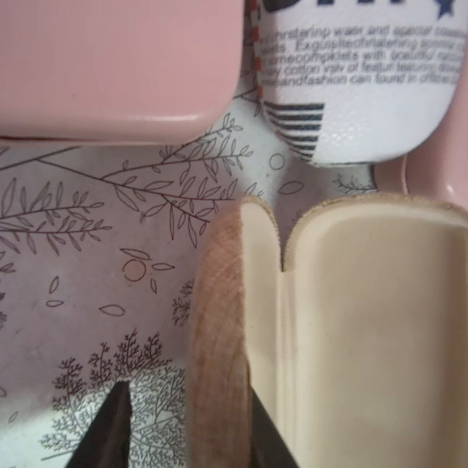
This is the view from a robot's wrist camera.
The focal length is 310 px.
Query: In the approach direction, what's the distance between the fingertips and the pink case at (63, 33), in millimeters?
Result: 5 millimeters
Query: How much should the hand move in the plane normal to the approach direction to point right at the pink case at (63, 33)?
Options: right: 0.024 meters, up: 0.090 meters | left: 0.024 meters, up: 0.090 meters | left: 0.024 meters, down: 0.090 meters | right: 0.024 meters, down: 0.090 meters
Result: left: 0.024 meters, up: 0.090 meters
